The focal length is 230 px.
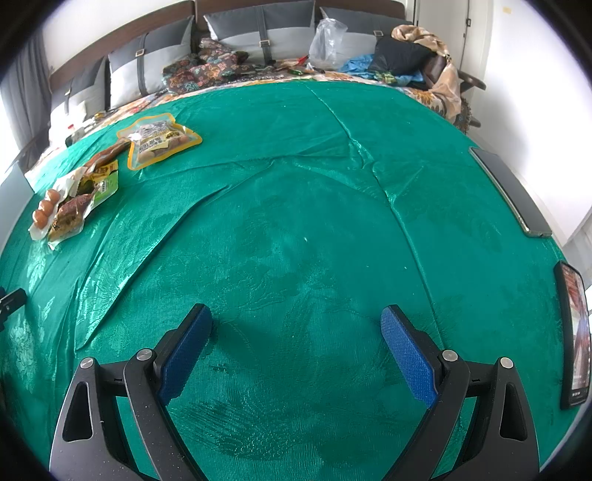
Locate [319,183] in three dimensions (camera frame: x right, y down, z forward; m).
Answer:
(0.023, -0.054, 0.186)

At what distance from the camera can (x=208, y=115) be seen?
0.303 m

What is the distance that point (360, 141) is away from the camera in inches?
9.29

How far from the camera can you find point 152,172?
213 mm

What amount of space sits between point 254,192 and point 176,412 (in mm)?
165

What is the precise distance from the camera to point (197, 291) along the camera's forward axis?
12.9cm

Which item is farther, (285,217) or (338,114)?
(338,114)

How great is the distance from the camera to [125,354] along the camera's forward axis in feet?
0.332

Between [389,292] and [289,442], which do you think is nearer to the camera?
[289,442]

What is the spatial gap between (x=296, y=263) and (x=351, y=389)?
8.1cm

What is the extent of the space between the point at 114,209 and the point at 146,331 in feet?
0.475

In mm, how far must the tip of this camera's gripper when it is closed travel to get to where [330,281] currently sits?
27

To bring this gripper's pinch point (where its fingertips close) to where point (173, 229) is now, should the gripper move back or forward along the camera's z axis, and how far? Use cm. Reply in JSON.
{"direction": "forward", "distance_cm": 3.0}

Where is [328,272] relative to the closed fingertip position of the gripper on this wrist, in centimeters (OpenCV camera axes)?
(2.1, -2.1, 0.7)

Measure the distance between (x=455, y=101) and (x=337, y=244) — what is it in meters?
1.106

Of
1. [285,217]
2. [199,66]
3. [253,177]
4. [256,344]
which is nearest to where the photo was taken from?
[256,344]

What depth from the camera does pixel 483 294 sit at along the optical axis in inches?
4.74

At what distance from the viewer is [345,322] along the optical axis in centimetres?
11.7

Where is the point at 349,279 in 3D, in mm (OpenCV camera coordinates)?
(34, 19, 133)

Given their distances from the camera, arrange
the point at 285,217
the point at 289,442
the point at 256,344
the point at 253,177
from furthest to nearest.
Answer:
the point at 253,177 → the point at 285,217 → the point at 256,344 → the point at 289,442

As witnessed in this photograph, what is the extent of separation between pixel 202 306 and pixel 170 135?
23.1 centimetres

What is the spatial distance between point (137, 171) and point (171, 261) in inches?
6.48

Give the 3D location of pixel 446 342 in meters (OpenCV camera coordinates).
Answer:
(0.092, 0.056, 0.105)

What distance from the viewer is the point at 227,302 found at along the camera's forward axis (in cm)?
12.5

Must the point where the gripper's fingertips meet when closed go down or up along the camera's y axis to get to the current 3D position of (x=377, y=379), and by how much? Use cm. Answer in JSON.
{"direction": "down", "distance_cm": 3.1}

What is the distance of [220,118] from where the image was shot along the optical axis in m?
0.290
